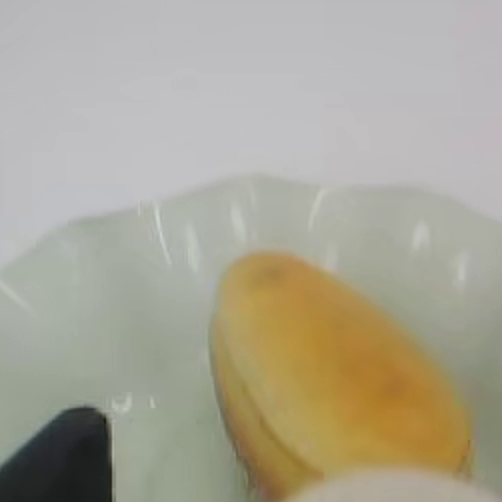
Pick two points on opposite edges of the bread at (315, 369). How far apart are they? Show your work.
Physical size ~ 6.4 cm
Opposite edges: (217, 385), (422, 353)
Apparent size = sqrt((422 - 217)**2 + (385 - 353)**2) = 207 px
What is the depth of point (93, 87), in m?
0.616
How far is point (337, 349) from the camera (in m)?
0.279
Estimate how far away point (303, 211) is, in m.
0.377
